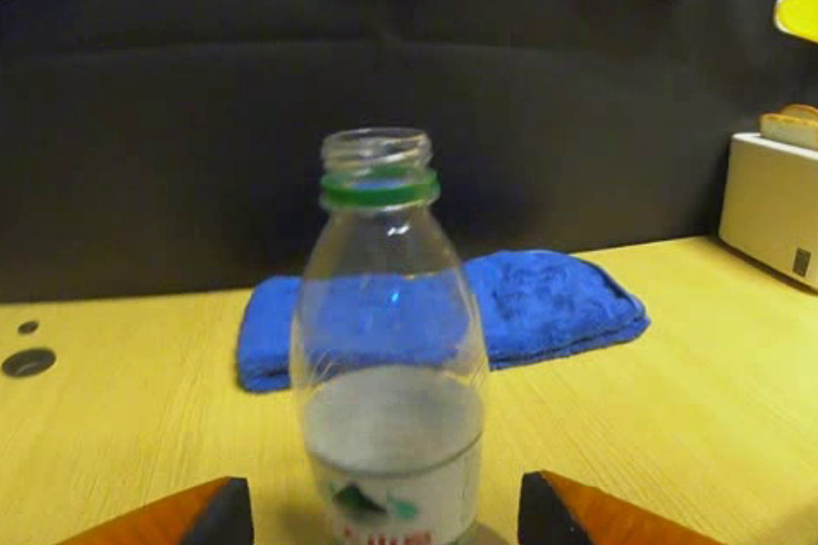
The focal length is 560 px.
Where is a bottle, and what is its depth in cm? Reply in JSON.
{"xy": [390, 339], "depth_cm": 14.4}
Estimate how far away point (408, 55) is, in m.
0.426
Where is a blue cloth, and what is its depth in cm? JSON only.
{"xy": [559, 308], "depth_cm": 45.1}
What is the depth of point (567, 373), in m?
0.396
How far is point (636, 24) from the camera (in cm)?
45.7
